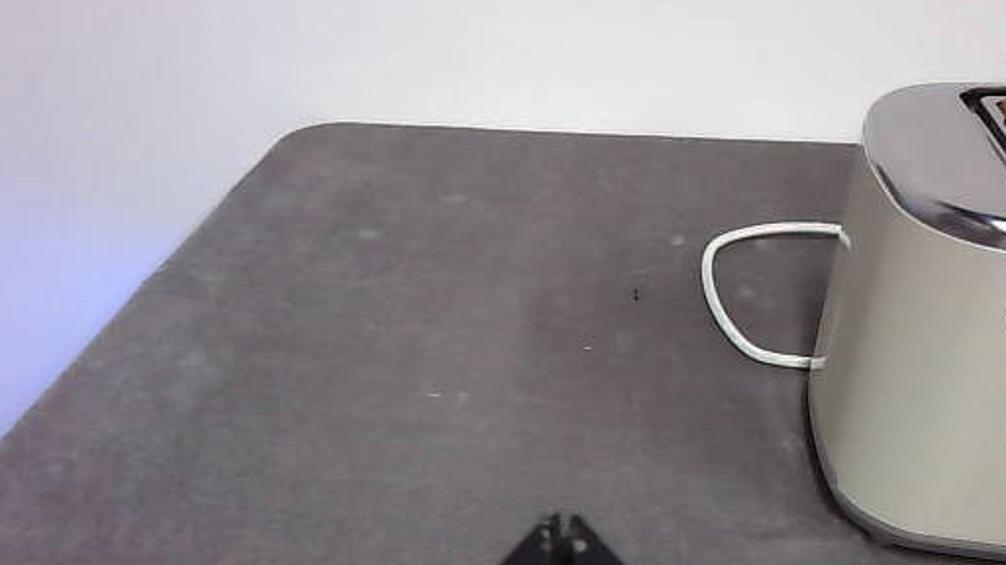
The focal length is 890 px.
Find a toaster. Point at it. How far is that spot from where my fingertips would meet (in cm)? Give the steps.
Where the fingertips would meet: at (561, 546), depth ≈ 13.3 cm
Toaster: at (989, 365), depth ≈ 34.9 cm
Forward = object depth − fingertip depth = 34.9 − 13.3 = 21.6 cm
Right of the fingertips ≈ 16.7 cm
Down from the fingertips ≈ -2.7 cm
Total distance = √(forward² + right² + down²) = √(21.6² + 16.7² + (-2.7)²) = 27.4 cm
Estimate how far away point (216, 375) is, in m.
0.545
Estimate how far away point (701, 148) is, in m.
0.815
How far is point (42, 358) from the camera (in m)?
0.973
